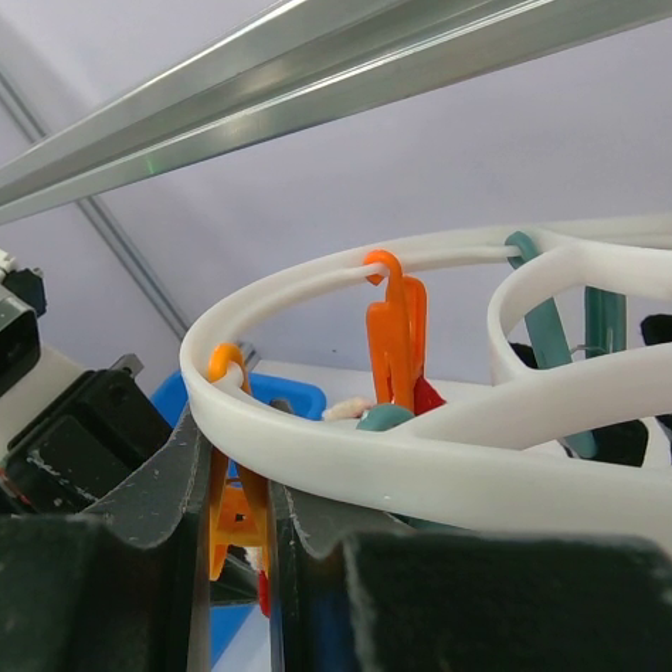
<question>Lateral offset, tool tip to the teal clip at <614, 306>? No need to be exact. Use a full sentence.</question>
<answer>The left-right offset of the teal clip at <614, 306> with respect to the end effector is 9 centimetres to the right.</answer>
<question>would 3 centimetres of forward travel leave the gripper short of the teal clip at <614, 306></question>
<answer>Nope.</answer>
